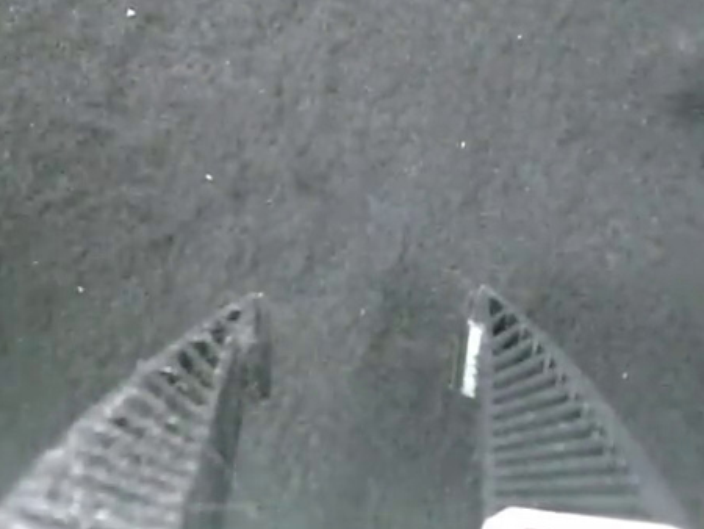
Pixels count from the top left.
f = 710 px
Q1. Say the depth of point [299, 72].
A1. about 0.161 m

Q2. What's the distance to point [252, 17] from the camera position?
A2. about 0.163 m

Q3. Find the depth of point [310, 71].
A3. about 0.161 m

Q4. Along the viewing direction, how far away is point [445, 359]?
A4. about 0.153 m

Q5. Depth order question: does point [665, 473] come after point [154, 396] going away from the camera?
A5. yes

